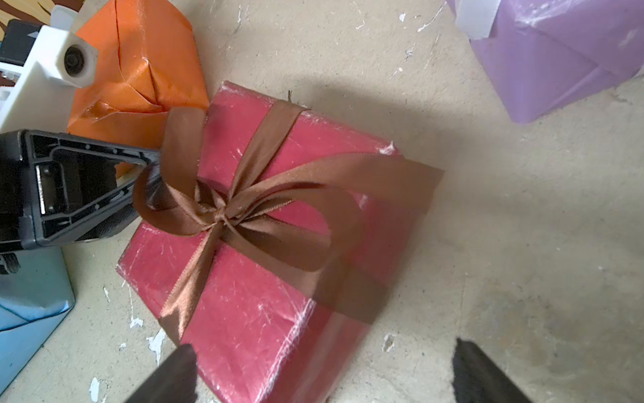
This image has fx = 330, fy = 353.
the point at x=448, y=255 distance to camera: 20 centimetres.
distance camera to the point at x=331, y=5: 30 centimetres.
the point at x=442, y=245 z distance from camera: 20 centimetres.
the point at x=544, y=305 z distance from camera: 17 centimetres.
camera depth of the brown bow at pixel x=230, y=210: 17 centimetres.
